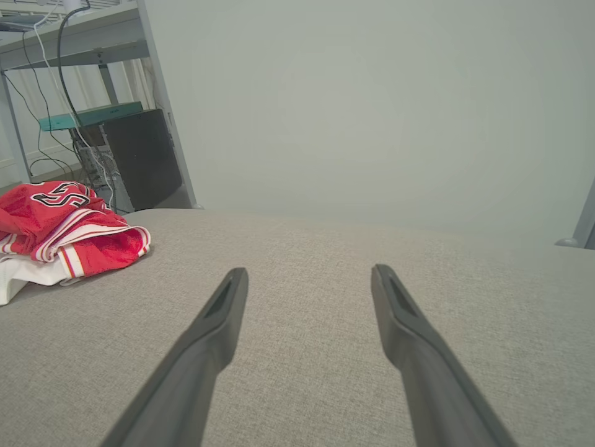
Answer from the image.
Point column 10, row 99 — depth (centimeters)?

The depth is 105.1 centimeters.

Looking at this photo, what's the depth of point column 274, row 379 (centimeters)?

I'd say 22.1 centimeters.

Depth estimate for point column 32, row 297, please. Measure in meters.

Its depth is about 0.349 meters.

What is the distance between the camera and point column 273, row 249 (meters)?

Approximately 0.389 meters.

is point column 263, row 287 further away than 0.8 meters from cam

nope

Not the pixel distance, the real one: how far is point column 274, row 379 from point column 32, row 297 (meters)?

Straight line: 0.314 meters.

